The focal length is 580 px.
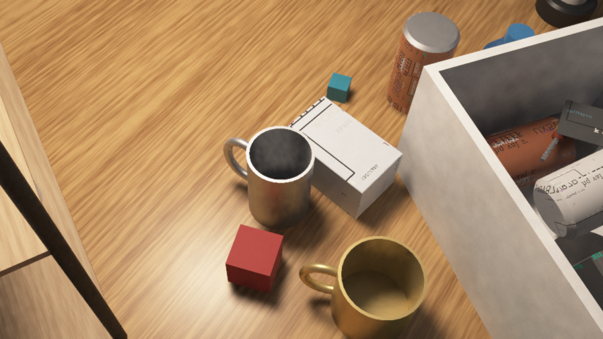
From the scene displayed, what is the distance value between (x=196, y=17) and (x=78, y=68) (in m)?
0.180

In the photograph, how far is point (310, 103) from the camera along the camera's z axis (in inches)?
29.70

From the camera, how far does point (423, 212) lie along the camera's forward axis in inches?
26.17

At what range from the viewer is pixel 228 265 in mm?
578

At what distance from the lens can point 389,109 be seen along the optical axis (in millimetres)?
756

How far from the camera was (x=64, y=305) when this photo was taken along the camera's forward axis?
1.922ft

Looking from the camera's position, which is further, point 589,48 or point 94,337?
point 589,48

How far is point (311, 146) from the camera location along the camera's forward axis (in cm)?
59.4

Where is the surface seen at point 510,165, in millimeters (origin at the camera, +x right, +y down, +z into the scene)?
(228, -4, 635)

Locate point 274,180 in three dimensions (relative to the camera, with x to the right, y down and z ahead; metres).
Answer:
(-0.027, 0.011, 0.569)

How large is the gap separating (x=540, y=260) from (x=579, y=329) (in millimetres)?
59

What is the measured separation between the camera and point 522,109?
702 millimetres

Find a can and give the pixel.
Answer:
(418, 52)

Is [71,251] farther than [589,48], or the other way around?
[589,48]

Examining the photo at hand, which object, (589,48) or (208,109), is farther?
(208,109)

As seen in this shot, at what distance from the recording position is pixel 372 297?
61.0cm

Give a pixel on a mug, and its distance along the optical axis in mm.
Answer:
(276, 163), 659 mm

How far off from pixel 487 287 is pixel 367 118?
0.881ft

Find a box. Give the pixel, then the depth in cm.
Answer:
[347,157], 63.7 cm

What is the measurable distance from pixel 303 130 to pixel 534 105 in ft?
0.943
